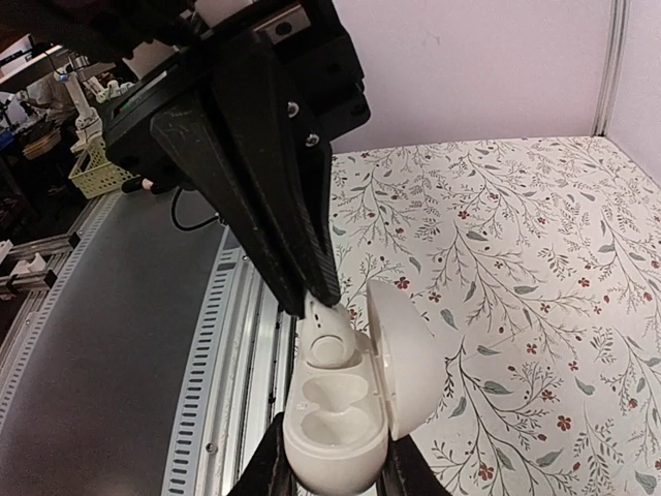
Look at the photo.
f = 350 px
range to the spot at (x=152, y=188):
700mm
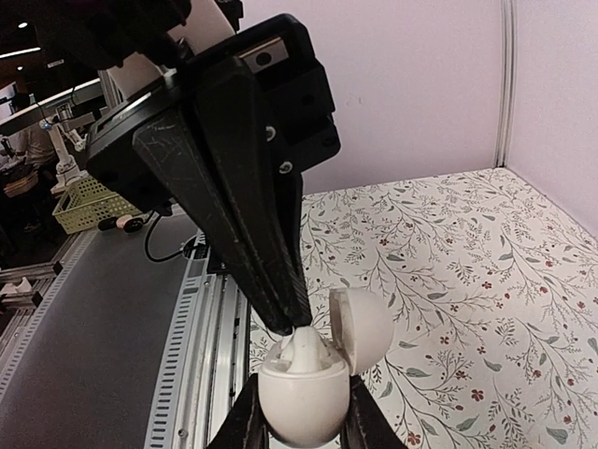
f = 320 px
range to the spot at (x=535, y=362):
313mm
